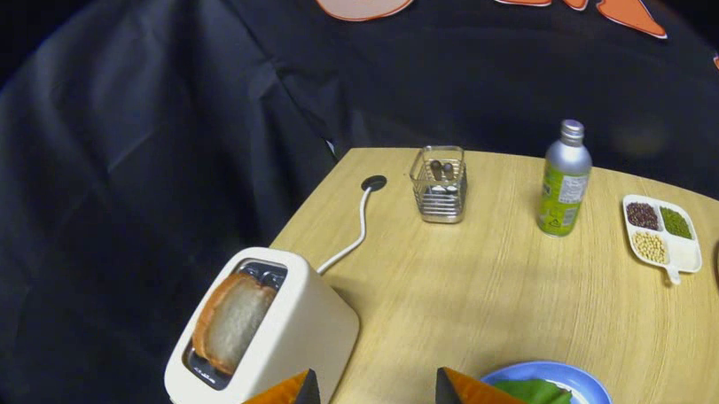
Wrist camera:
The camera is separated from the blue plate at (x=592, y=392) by 16.3 centimeters.
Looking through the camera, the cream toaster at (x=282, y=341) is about 21.7 centimeters away.
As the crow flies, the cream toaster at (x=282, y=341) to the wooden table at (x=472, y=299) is 25.6 centimeters.
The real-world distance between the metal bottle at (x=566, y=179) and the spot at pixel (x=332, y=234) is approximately 40.9 centimeters.
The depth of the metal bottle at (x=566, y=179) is 30.0 centimeters.
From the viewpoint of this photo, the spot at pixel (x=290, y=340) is 22.6 centimeters away.
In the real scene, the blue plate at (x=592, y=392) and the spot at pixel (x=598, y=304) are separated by 14.2 centimeters, point to point.
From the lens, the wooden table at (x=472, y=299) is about 34.6 centimeters away.
